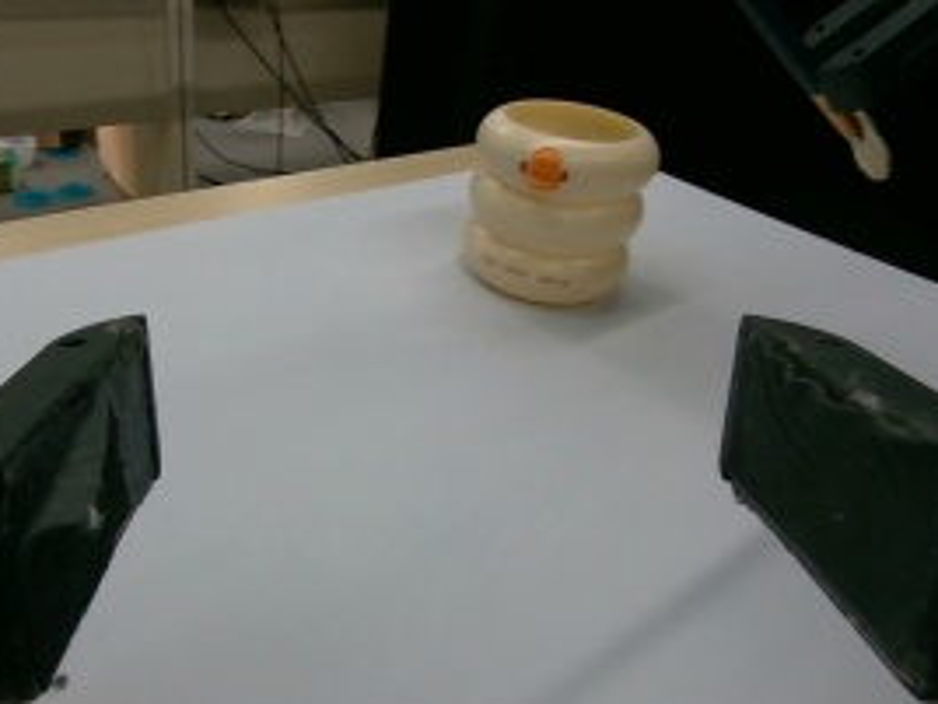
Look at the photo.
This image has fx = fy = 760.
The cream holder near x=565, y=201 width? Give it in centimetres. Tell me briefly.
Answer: Side to side, the width of the cream holder near x=565, y=201 is about 9.8 centimetres.
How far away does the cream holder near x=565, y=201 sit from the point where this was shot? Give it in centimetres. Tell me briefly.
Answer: The range from the camera to the cream holder near x=565, y=201 is 41.7 centimetres.
